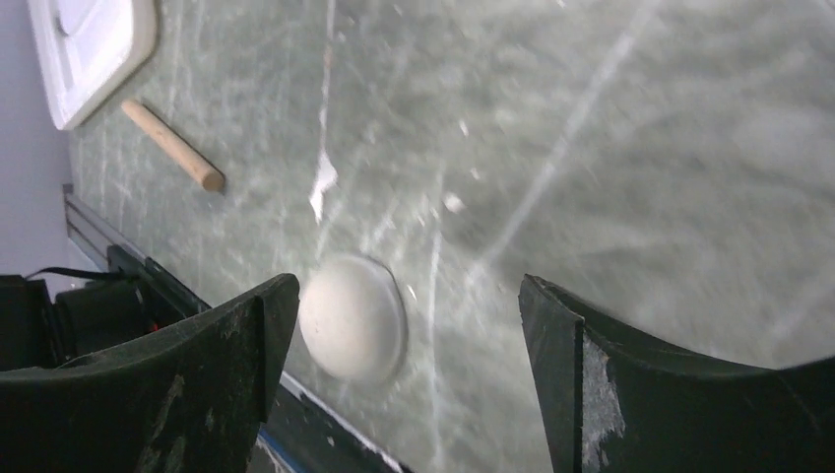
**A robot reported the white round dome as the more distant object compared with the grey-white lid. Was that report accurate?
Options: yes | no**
no

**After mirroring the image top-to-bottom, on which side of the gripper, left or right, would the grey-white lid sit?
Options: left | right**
left

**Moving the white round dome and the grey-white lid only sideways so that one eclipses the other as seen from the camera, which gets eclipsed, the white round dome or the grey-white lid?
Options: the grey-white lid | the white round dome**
the grey-white lid

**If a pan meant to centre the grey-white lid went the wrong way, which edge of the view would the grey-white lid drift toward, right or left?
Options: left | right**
left

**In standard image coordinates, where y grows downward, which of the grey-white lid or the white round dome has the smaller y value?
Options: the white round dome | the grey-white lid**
the grey-white lid

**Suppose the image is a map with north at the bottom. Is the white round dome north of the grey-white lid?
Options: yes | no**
yes

